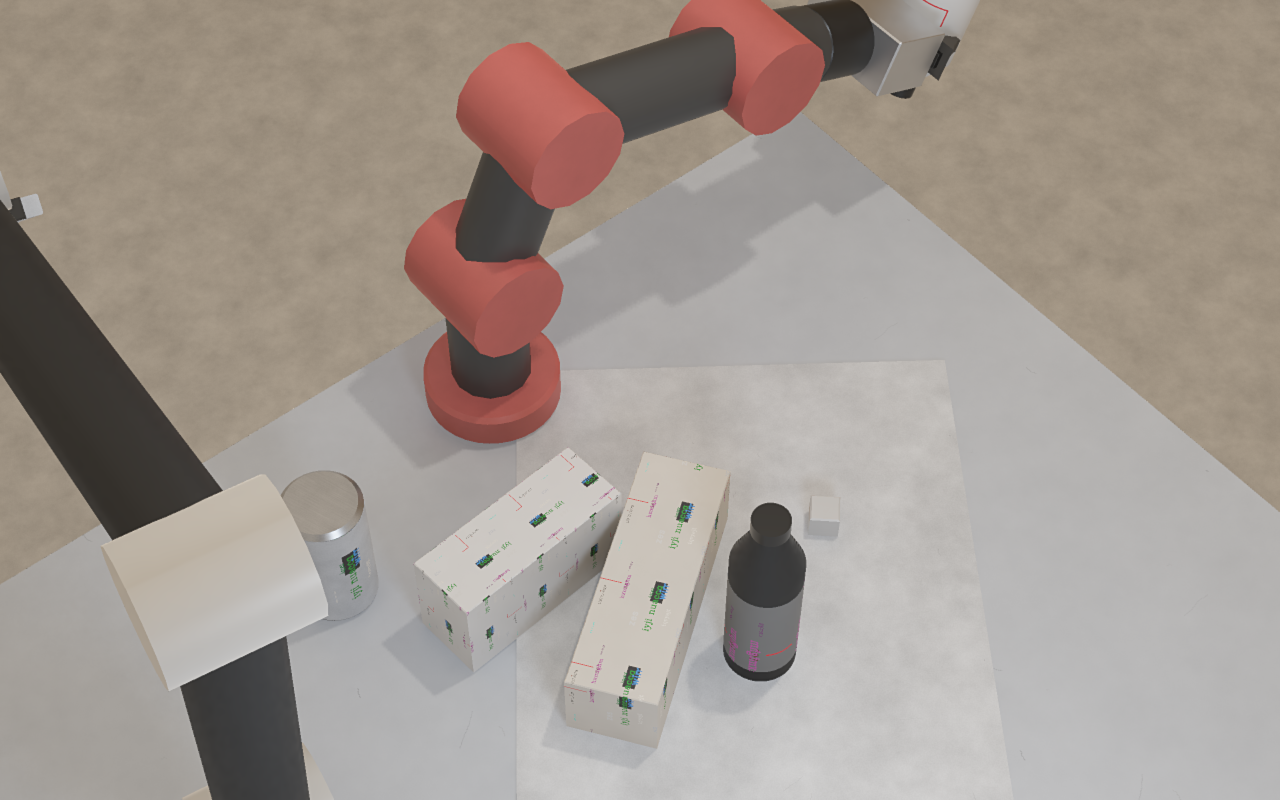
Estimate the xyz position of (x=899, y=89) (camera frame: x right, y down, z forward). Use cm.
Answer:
(22.5, -26.9, 182.5)

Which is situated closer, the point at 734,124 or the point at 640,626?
the point at 640,626

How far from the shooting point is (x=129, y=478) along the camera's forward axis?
1.076 metres

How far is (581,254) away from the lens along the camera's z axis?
6.281 feet

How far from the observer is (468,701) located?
1.637 metres

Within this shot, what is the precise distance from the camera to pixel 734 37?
1.685 metres

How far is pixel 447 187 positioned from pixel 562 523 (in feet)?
5.459

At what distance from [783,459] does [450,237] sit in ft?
1.121

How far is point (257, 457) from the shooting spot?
1.777 m

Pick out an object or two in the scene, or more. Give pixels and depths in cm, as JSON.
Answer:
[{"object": "bottle", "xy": [764, 596], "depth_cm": 154.6}]

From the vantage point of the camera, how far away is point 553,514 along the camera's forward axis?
163.3cm

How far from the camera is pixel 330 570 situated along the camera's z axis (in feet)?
5.307

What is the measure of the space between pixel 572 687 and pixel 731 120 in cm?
186.7

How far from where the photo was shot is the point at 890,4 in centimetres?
182.4

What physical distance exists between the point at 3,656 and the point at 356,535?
30.8 cm

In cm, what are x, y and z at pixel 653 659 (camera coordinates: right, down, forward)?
(1.0, 19.4, 157.8)

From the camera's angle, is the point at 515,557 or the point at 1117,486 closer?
the point at 515,557

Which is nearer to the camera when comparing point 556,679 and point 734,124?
point 556,679
